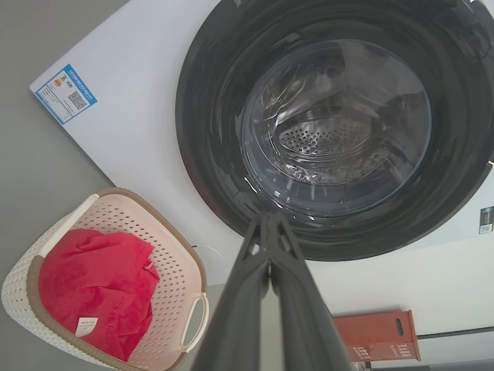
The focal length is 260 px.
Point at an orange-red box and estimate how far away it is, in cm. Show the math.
Location: (377, 334)
Endpoints: (375, 314), (379, 359)
Size in pixels = √((379 - 375)² + (359 - 314)²) = 45 px
Real size ≈ 23.4 cm
Distance from the camera = focal length × real size / size in pixels = 260 × 23.4 / 45 = 135.2 cm
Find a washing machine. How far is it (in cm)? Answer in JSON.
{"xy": [368, 116], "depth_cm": 40.0}
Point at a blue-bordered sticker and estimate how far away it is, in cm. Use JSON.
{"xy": [66, 96], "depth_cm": 43.4}
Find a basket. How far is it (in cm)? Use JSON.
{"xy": [113, 212], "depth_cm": 44.5}
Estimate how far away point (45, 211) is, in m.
0.421
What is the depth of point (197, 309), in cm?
51.9
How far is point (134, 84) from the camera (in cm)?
40.5
